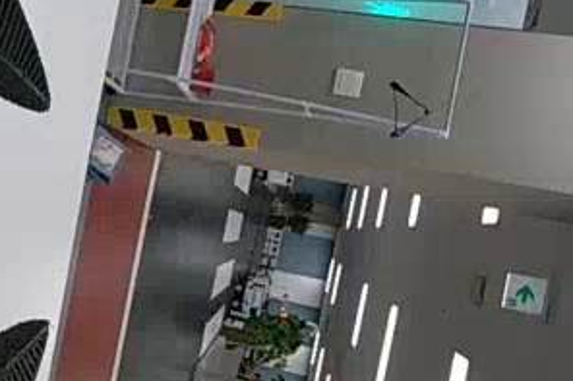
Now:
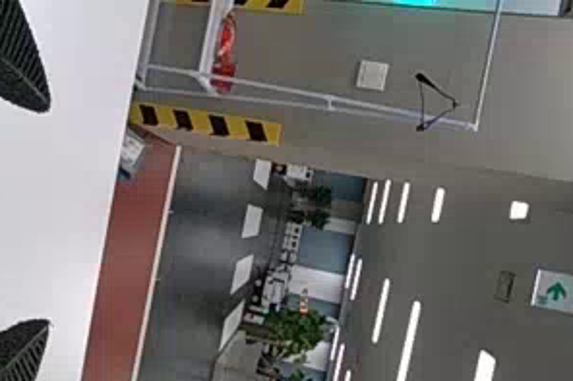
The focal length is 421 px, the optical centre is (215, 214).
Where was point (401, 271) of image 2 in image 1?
[379, 275]
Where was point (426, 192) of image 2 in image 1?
[403, 198]
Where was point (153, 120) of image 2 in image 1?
[133, 124]
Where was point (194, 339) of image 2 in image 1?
[174, 344]
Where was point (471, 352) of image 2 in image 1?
[446, 354]
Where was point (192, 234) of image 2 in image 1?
[172, 239]
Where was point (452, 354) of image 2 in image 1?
[427, 357]
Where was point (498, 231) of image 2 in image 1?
[471, 235]
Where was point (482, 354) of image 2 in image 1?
[456, 356]
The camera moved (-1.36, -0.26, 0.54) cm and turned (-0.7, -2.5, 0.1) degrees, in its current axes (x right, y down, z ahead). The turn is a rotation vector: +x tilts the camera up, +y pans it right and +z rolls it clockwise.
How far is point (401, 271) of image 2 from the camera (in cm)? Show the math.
Same point in image 1: (379, 275)
Lens distortion: small
With the camera's turn undone = (379, 275) rotated by (0.7, 2.5, -0.1) degrees = (400, 271)
Parallax in x = 400 - 401 = -1 px, too small to triangulate
Depth ≈ 714.8 cm
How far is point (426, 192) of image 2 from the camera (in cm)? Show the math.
Same point in image 1: (403, 198)
Lens distortion: small
With the camera's turn undone = (403, 198) rotated by (0.7, 2.5, -0.1) degrees = (426, 192)
Parallax in x = 426 - 426 = 0 px, too small to triangulate
Depth ≈ 647.9 cm
